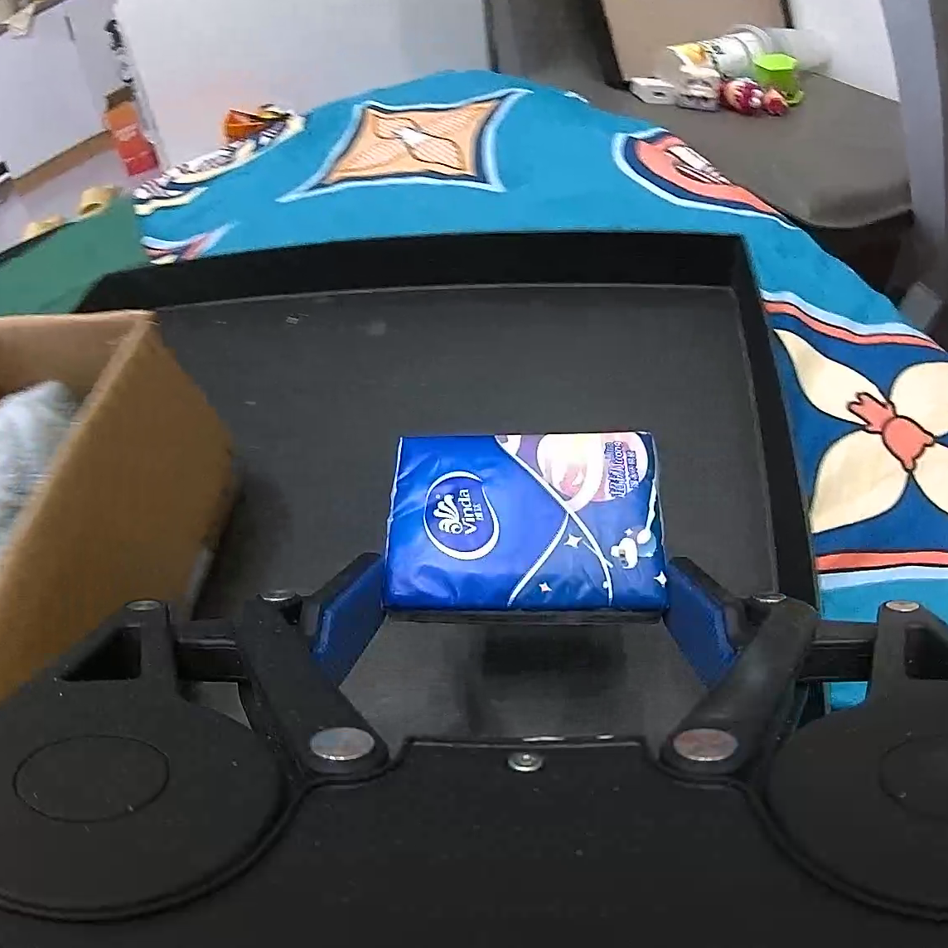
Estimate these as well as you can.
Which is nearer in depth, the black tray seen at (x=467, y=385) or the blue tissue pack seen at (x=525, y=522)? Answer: blue tissue pack
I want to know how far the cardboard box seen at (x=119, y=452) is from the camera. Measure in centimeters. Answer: 16
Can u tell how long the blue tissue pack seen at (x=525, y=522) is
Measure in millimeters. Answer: 61
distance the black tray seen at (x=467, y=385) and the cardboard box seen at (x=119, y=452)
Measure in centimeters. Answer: 16
